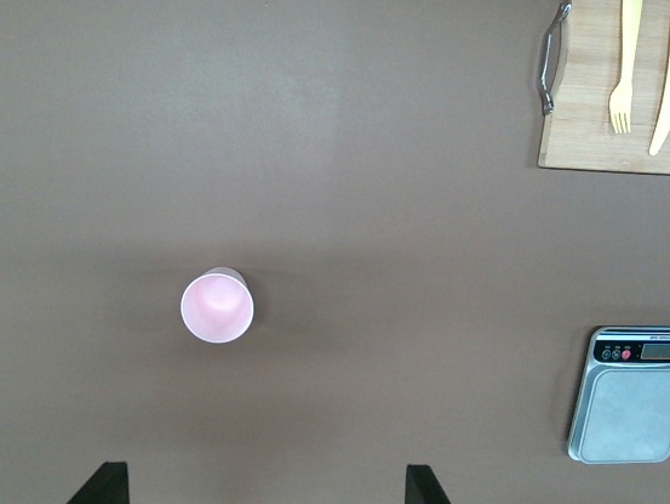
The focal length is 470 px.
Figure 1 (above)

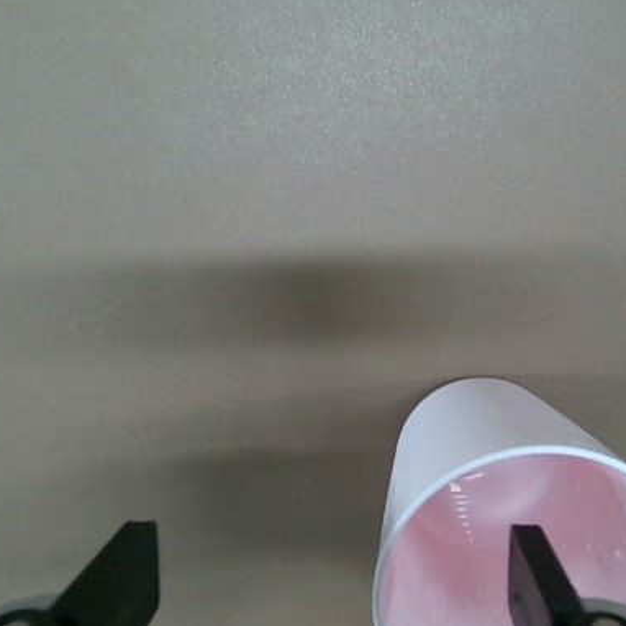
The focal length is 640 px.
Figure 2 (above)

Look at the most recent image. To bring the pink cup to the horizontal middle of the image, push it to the left.
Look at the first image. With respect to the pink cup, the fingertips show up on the right side of the frame.
